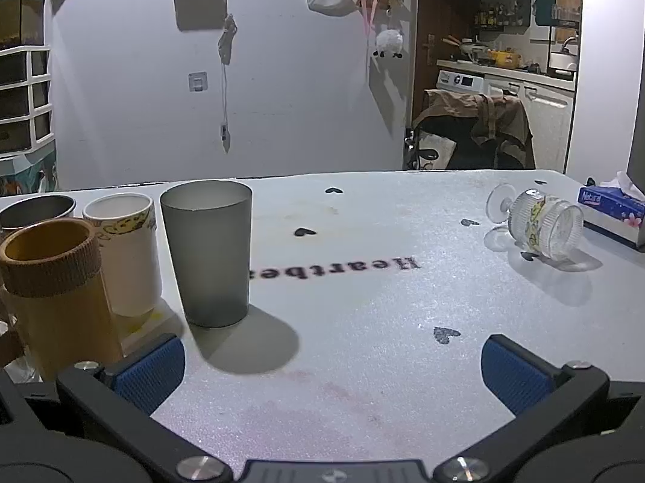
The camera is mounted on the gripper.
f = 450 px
[request] If you cut the picture in two and binned the half with the grey tumbler, which half, right or left, did you bin?
[reply] left
[request] For the slowest grab of the white cup @ <126, 252>, should the gripper parked at the right or left edge of the picture be used?
[reply] right
[request] A curtain drawn sideways across the camera's view hides the bamboo cup @ <57, 294> sooner than the grey tumbler. Was it drawn from the left or right?
[reply] left
[request] If the bamboo cup @ <57, 294> and the grey tumbler were slid sideways until both sat on one line of sight from the camera, which would be hidden behind the other, the grey tumbler or the bamboo cup @ <57, 294>?
[reply] the grey tumbler
[request] To move the bamboo cup @ <57, 294> farther from the middle of the picture, which way would it have to go, right or left?
[reply] left
[request] If the grey tumbler and the bamboo cup @ <57, 294> were slid sideways until both sat on one line of sight from the camera, which would block the view of the other, the bamboo cup @ <57, 294> or the grey tumbler?
[reply] the bamboo cup
